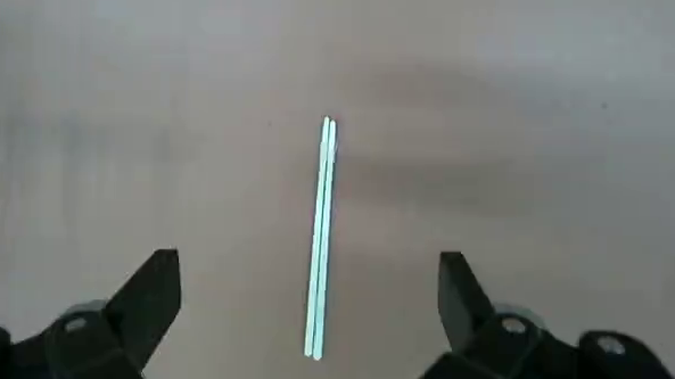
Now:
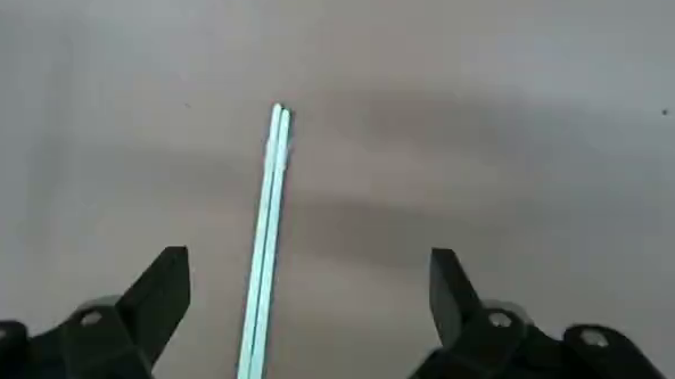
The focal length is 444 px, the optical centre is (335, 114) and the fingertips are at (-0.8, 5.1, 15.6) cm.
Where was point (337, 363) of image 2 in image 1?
[381, 292]
